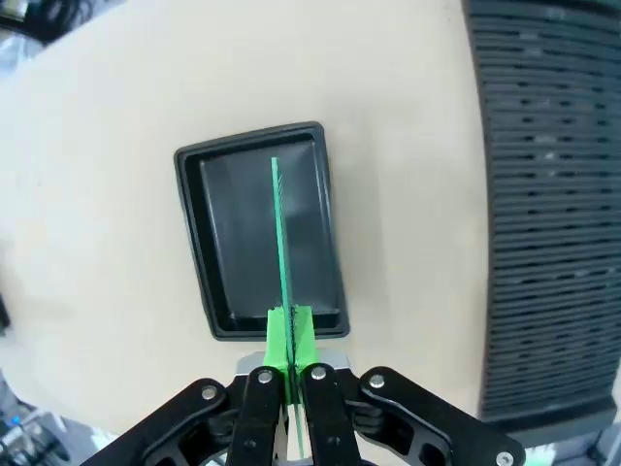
I'd like the distance from the camera to point (322, 380). (in cm)
10.2 cm
is point (405, 267) further away than 17 cm from cam
Reply YES or NO.
YES
Tell me which of point (321, 102) and point (125, 173) sits nearer to the lens.
Point (321, 102)
